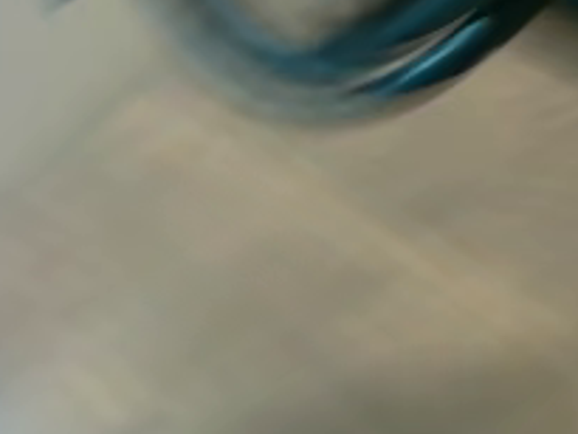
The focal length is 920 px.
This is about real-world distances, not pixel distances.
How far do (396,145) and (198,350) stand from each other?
0.556 feet

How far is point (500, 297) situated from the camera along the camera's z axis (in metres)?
0.40

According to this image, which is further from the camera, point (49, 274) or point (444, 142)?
point (49, 274)

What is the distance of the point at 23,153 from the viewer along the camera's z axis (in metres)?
0.90

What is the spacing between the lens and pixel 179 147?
750 mm

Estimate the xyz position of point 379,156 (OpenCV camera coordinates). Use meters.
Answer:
(0.056, -0.036, 0.562)

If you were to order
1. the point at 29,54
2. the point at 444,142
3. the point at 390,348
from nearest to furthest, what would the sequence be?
the point at 390,348 → the point at 444,142 → the point at 29,54

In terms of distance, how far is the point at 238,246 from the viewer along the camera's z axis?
22.63 inches

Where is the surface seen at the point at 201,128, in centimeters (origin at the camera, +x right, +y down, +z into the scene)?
(-6.3, -6.8, 75.6)

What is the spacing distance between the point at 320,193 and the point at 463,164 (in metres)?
0.10

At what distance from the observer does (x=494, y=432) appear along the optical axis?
0.34 m

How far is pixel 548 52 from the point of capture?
545 mm

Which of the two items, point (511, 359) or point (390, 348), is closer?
point (511, 359)

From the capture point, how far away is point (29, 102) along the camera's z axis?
34.88 inches

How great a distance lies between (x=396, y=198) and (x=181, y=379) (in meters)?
0.15

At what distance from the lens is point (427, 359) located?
396 millimetres

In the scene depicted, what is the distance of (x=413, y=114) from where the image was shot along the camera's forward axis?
22.78 inches

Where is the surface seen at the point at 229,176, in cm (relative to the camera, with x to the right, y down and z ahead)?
(-3.7, -2.7, 65.6)

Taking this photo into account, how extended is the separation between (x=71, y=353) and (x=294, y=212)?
160 millimetres

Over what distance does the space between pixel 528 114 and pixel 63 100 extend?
51.3 cm

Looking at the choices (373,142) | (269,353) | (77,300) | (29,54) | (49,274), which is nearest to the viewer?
(269,353)

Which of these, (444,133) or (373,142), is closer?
(444,133)

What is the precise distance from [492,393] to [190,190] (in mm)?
361
